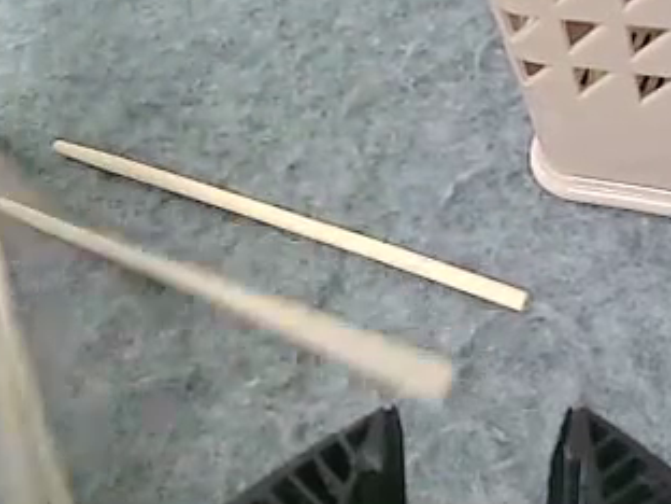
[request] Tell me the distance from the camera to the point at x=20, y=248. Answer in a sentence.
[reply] The camera is 34.8 centimeters from the point at x=20, y=248.
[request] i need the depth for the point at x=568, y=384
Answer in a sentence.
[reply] The camera is 24.2 centimeters from the point at x=568, y=384.
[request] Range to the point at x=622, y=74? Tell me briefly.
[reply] Maybe 22.0 centimeters.
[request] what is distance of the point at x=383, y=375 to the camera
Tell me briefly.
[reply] 26.4 centimeters, roughly.
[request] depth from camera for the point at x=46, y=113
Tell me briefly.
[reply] Around 39.0 centimeters.
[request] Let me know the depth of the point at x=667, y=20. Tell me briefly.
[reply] 19.9 centimeters or so.
